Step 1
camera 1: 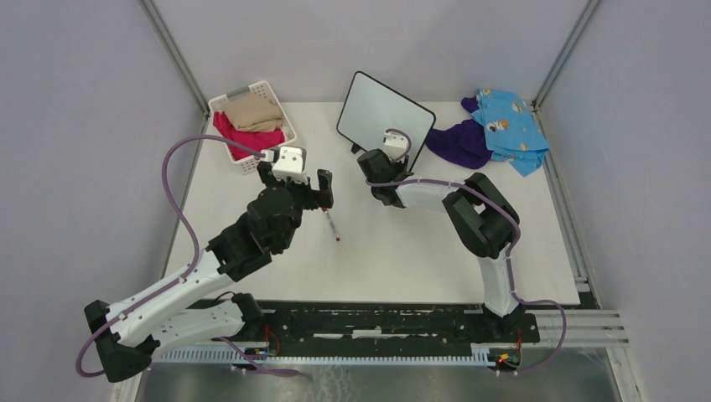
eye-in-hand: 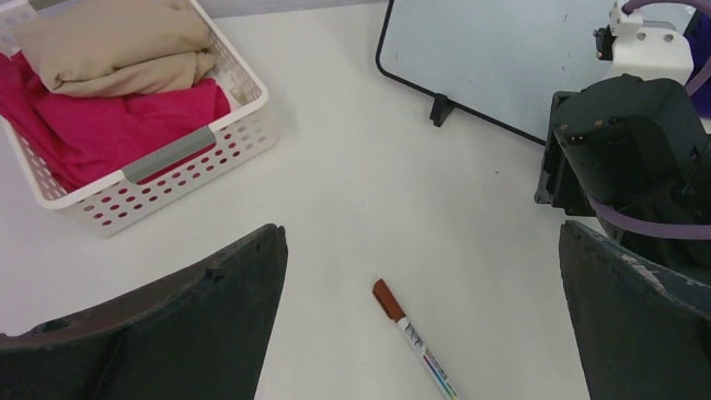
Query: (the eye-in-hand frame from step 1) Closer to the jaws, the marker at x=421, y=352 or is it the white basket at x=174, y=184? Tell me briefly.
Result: The marker is nearer.
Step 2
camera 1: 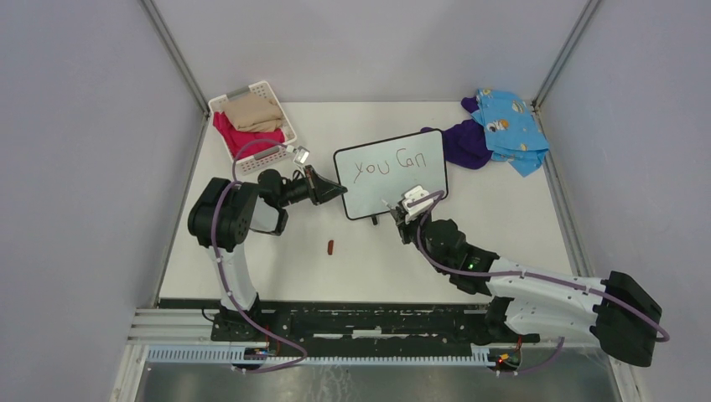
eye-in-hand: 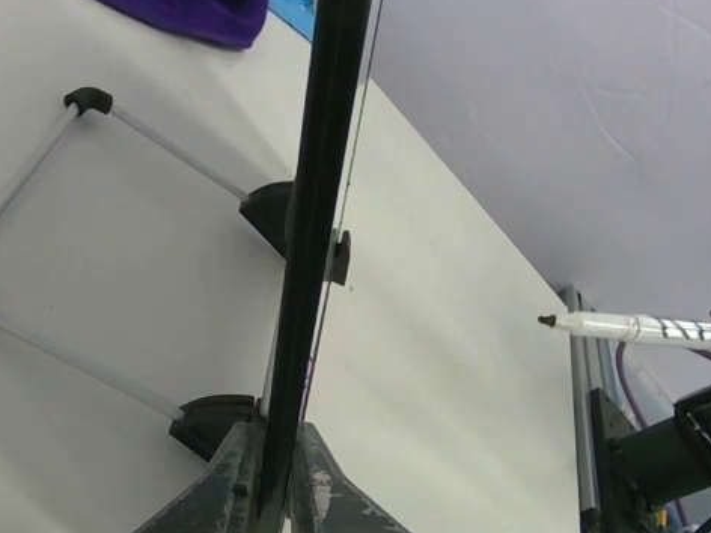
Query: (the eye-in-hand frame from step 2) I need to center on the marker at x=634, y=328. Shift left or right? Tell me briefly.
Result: Right.
